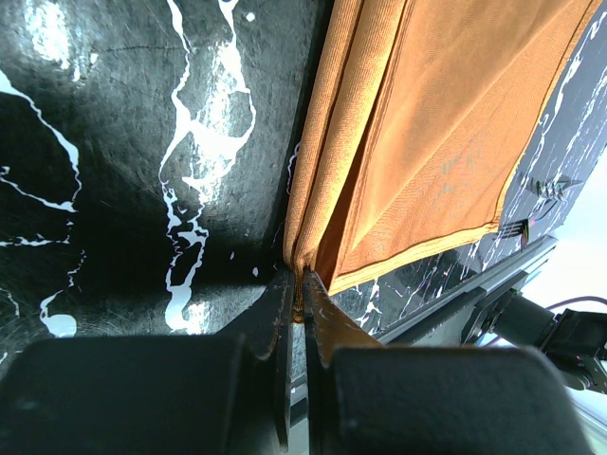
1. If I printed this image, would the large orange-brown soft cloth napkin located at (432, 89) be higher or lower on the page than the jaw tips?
higher
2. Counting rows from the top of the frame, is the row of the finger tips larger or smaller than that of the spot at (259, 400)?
smaller
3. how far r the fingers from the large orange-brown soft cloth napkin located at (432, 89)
9.7cm
